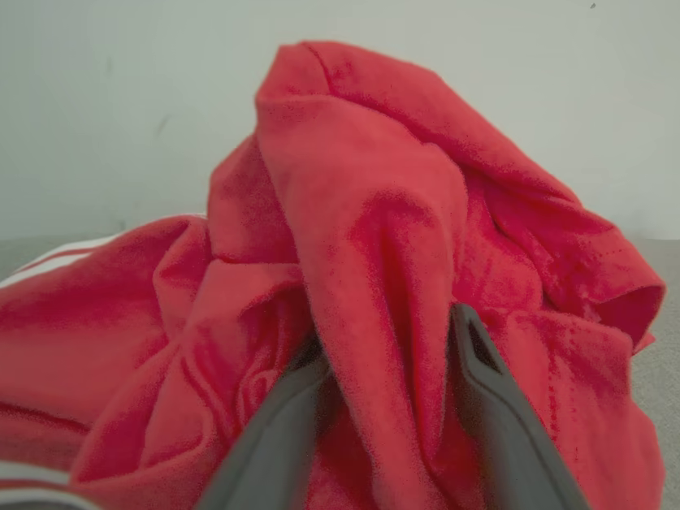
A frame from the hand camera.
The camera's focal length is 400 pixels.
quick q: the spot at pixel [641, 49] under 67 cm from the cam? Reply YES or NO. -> YES.
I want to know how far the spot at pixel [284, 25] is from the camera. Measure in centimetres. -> 29.8 cm.
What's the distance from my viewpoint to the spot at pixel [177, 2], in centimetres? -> 27.6 cm.
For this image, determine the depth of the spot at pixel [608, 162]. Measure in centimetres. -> 46.8 cm.
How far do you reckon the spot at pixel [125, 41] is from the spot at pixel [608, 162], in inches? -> 20.2 in.
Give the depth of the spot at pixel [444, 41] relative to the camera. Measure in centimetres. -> 33.3 cm.
